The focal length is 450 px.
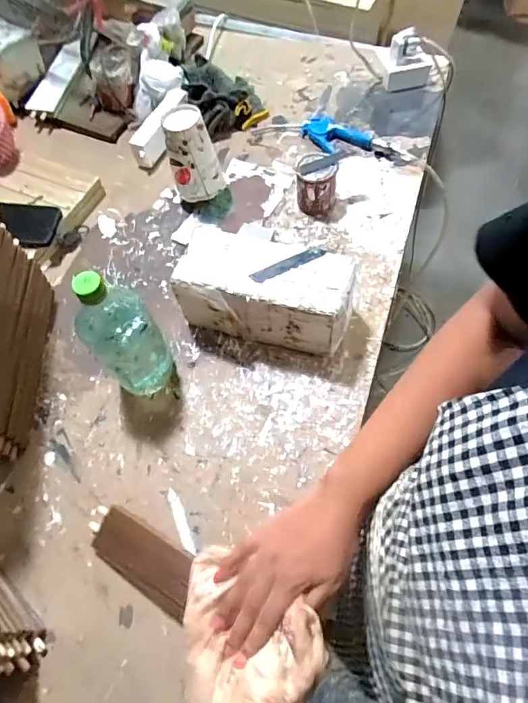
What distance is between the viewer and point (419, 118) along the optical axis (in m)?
0.869

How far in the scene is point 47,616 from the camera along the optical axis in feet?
1.590

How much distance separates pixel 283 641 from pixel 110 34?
1.287 meters

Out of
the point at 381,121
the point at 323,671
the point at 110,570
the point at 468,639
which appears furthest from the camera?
the point at 381,121

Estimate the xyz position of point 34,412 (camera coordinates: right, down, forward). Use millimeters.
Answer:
(-313, 83, 615)

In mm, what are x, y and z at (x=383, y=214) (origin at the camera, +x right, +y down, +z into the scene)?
(199, -228, 752)

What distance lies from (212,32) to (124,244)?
2.473ft

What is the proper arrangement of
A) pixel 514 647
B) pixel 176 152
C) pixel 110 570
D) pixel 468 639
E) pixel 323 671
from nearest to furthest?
pixel 514 647
pixel 468 639
pixel 323 671
pixel 110 570
pixel 176 152

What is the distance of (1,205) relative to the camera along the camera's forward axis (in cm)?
76.9

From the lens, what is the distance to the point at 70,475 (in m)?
0.566

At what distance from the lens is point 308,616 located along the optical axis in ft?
1.261

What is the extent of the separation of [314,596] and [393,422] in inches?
6.64

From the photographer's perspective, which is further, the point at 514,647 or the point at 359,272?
the point at 359,272

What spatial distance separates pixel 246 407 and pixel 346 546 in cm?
23.8

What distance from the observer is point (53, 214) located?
78.0cm

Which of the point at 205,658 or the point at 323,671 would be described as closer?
the point at 323,671

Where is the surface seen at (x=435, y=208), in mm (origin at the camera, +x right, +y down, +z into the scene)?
(616, -514, 1615)

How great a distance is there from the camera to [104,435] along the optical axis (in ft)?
1.940

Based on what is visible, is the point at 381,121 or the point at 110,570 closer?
the point at 110,570

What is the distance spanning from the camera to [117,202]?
0.829 m

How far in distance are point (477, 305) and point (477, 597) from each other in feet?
0.843

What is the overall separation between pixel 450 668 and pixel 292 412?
1.195ft

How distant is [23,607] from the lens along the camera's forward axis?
0.488 metres
